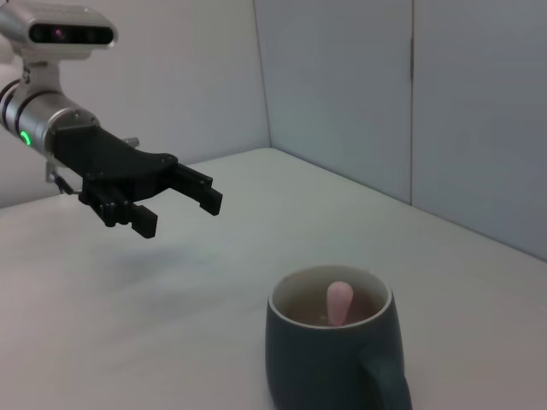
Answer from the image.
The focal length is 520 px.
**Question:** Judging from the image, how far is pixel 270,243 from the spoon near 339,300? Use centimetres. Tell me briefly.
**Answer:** 26.6 cm

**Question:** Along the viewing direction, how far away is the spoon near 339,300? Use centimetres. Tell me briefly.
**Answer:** About 34.7 cm.

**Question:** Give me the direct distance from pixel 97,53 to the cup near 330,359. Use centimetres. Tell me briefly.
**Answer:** It's about 68.8 cm.

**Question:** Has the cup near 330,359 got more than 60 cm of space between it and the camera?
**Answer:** Nope.

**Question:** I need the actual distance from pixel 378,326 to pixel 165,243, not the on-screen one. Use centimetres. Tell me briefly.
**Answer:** Best guess: 38.4 cm.

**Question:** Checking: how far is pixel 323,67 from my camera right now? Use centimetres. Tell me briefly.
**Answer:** I'd say 76.5 cm.

